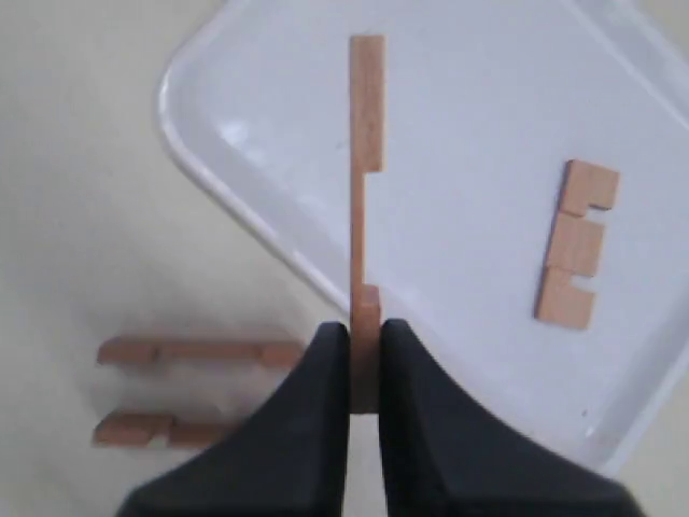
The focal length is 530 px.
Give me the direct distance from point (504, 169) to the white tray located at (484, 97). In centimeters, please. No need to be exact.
4 centimeters.
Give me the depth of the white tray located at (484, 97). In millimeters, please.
257 millimeters.
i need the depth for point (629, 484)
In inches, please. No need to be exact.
10 inches.
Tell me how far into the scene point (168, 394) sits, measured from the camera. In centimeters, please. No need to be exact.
22 centimeters.
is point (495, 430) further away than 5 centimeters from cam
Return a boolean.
True
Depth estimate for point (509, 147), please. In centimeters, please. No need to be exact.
26 centimeters.
